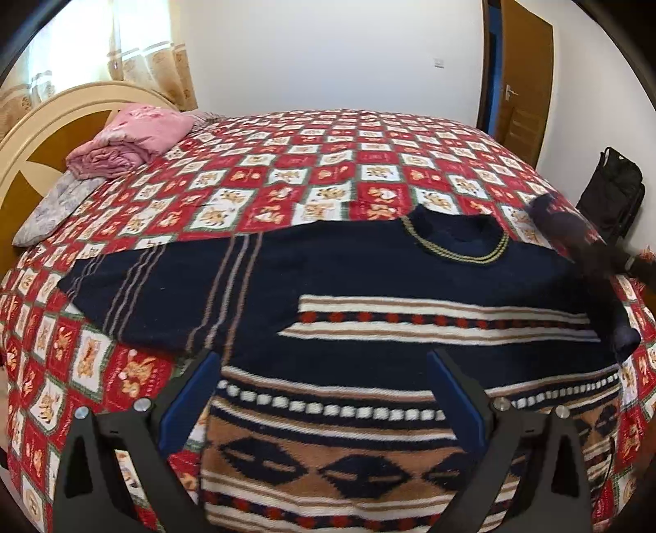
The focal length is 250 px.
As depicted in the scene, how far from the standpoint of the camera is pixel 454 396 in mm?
76

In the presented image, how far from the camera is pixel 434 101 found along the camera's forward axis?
5.312ft

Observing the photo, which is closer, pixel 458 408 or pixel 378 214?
pixel 458 408

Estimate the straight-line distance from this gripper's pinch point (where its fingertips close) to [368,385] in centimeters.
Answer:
7.7

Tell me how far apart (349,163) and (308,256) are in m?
0.326

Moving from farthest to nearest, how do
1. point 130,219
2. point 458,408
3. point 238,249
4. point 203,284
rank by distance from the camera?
1. point 130,219
2. point 238,249
3. point 203,284
4. point 458,408

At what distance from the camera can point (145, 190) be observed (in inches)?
20.59

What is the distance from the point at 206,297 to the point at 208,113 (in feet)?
4.992

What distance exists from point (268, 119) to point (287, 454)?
50.18 inches

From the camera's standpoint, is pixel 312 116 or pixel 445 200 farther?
pixel 312 116

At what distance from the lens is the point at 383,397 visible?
0.172m

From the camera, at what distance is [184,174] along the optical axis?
0.551 meters

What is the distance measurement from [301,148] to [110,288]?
573 millimetres

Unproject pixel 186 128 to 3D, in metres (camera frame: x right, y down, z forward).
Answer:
(-0.686, -0.773, 0.983)

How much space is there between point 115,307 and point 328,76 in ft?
6.881

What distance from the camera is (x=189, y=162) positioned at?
0.624m

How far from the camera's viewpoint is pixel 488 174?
1.626ft

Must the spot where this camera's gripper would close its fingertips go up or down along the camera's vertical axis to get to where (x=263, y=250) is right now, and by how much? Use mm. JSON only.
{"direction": "up", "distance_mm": 70}

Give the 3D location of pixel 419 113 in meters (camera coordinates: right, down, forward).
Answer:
(0.858, -1.445, 1.716)

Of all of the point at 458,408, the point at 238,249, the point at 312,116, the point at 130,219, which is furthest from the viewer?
the point at 312,116

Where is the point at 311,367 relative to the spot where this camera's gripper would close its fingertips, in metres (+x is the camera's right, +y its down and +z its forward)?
(-0.007, 0.035, 0.059)

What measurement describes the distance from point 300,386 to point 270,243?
18.4 cm

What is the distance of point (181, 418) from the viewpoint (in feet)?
0.223

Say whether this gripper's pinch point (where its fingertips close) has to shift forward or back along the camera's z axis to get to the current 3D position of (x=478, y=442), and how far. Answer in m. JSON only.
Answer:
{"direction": "back", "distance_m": 0.077}

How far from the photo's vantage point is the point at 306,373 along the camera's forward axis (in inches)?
7.35

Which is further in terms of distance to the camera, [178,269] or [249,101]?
[249,101]

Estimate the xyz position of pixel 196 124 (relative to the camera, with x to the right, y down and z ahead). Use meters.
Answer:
(-0.700, -0.877, 1.094)
